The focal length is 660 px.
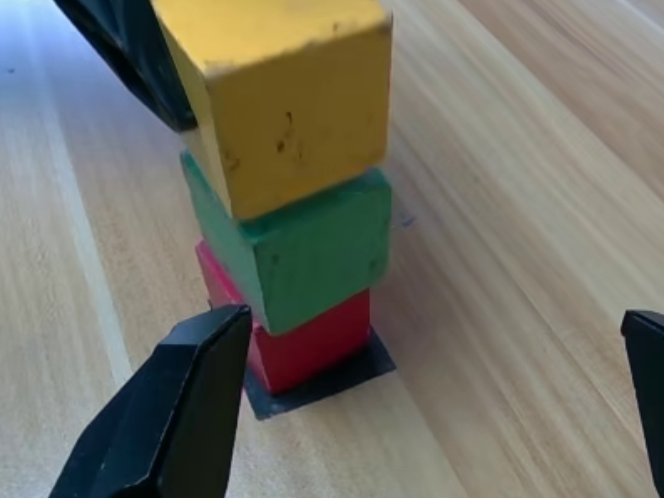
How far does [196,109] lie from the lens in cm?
14.6

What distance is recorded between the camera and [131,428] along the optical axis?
0.287ft

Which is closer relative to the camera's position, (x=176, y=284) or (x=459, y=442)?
(x=459, y=442)

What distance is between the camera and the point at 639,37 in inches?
13.85

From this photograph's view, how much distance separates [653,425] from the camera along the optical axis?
0.369 ft

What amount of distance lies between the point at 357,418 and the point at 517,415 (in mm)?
52

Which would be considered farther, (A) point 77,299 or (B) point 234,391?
(A) point 77,299

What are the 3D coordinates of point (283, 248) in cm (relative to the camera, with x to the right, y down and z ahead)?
(-1.2, 0.0, 16.9)

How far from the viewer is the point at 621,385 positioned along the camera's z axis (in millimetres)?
211

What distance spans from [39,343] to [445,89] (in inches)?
8.41

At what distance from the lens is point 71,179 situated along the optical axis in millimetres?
293

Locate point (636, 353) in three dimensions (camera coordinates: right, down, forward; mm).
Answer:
(58, 20, 121)

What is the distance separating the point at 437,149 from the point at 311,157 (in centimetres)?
15.5

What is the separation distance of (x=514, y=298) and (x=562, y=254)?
3.0 centimetres

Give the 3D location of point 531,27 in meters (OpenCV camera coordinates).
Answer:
(0.109, -0.121, 0.363)

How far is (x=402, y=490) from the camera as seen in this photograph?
19.4cm

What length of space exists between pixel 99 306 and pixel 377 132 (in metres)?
0.138

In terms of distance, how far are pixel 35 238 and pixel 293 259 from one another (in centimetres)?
14.4

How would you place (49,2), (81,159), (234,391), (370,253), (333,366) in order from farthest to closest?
(49,2) → (81,159) → (333,366) → (370,253) → (234,391)

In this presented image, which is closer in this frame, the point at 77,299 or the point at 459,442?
the point at 459,442

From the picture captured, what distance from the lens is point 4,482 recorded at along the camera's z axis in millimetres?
203

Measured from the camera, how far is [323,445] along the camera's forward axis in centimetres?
20.6

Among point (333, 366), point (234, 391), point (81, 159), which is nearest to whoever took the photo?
point (234, 391)
